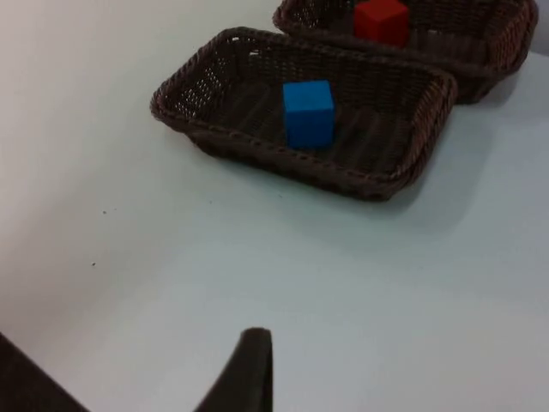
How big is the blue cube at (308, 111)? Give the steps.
Physical size ≈ 6.9 cm
Opposite edges: (307, 82), (311, 148)
Size in the image = sqrt((311 - 307)^2 + (148 - 82)^2) = 66 px
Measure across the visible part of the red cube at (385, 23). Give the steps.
Physical size ≈ 6.6 cm
Opposite edges: (353, 23), (407, 23)
Size in the image = 407 - 353 = 54 px
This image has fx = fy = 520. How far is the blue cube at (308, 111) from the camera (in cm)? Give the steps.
Depth = focal length * physical size / size in the image = 520 * 6.9 / 66 = 54.4 cm
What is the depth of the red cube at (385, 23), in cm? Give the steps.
Depth = focal length * physical size / size in the image = 520 * 6.6 / 54 = 63.6 cm
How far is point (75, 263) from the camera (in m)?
0.494
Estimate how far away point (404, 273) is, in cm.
46.6
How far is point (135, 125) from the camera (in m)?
0.629
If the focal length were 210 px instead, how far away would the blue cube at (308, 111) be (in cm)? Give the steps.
Depth = focal length * physical size / size in the image = 210 * 6.9 / 66 = 22.0 cm
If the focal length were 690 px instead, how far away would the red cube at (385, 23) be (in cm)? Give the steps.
Depth = focal length * physical size / size in the image = 690 * 6.6 / 54 = 84.3 cm
